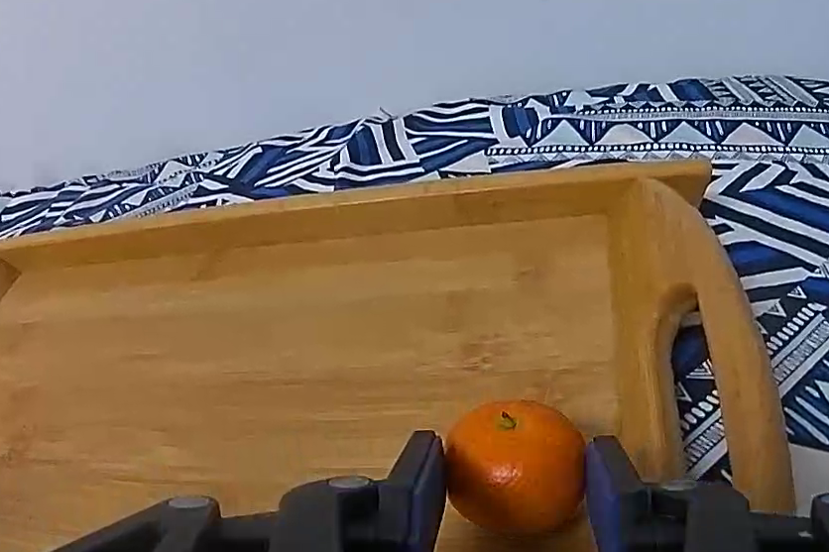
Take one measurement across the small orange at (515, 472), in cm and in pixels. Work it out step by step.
Actual span: about 3.0 cm
Edges: (515, 399), (515, 538)
Apparent span = 538 - 399 = 139 px
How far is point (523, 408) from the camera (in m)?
0.155
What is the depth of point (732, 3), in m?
0.456
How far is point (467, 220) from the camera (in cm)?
29.1
